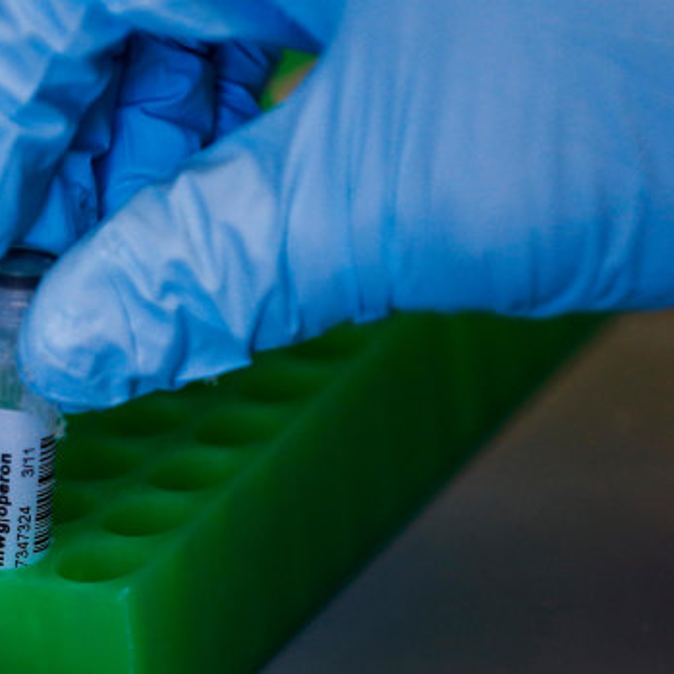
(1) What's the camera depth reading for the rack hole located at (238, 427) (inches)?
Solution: 11
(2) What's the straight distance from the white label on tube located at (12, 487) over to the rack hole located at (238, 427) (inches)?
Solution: 2
